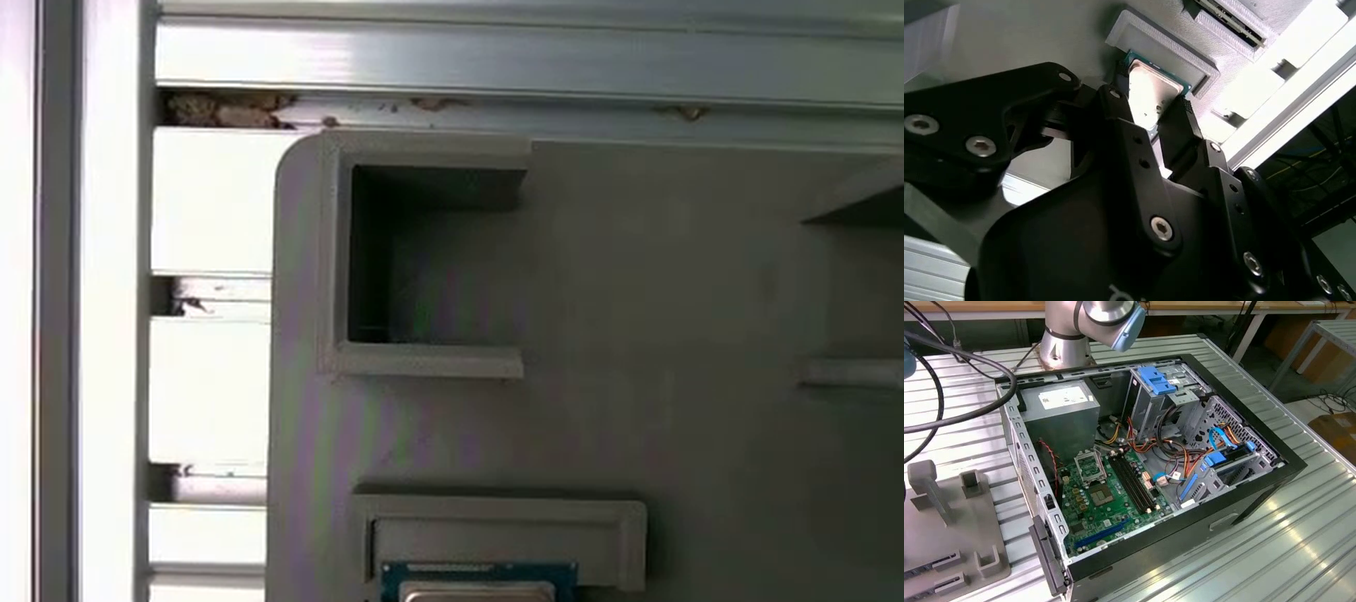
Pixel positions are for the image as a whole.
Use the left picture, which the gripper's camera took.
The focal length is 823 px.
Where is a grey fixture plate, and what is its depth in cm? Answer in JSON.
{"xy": [716, 392], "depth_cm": 16.9}
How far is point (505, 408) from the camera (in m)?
0.17
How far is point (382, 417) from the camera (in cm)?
16.8
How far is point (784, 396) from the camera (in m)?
0.17
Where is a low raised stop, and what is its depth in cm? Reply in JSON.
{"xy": [499, 530], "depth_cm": 15.9}
